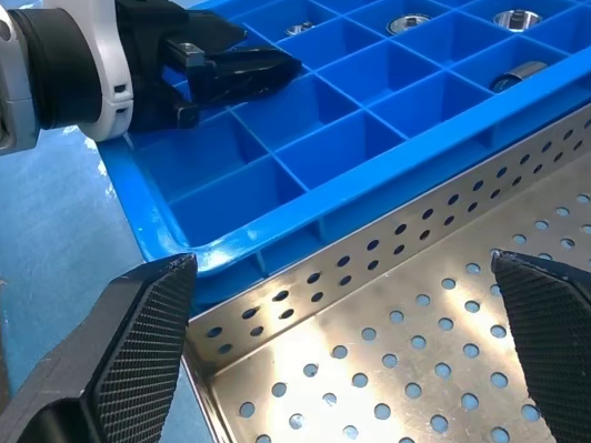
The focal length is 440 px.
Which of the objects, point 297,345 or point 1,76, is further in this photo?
point 297,345

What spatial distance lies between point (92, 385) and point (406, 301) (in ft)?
0.543

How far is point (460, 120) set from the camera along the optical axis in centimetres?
18.9

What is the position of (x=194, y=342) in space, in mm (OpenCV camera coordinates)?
(-39, 47, 170)

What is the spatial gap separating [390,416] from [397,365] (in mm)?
21

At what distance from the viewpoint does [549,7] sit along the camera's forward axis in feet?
0.957

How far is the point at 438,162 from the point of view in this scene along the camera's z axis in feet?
0.616

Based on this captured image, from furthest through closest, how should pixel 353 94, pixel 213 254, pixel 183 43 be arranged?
pixel 353 94
pixel 183 43
pixel 213 254

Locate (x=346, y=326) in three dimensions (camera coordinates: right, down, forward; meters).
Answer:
(0.023, 0.047, 0.198)

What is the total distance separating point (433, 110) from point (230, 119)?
11.8 centimetres

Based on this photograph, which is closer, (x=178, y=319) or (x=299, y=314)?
(x=178, y=319)

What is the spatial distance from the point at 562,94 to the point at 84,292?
0.837ft

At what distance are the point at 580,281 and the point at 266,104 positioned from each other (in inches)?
8.11

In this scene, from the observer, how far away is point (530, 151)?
8.37 inches

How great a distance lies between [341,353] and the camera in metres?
0.191

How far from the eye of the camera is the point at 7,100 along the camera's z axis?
0.530ft

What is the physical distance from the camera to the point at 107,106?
7.13 inches

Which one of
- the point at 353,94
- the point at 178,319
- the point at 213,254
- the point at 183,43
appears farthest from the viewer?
the point at 353,94

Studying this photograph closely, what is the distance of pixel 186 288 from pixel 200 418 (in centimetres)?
9.8

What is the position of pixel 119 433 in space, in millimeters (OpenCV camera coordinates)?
(-25, 30, 62)

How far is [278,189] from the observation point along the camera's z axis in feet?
0.738

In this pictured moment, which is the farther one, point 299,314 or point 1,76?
point 299,314

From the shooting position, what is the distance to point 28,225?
0.261m
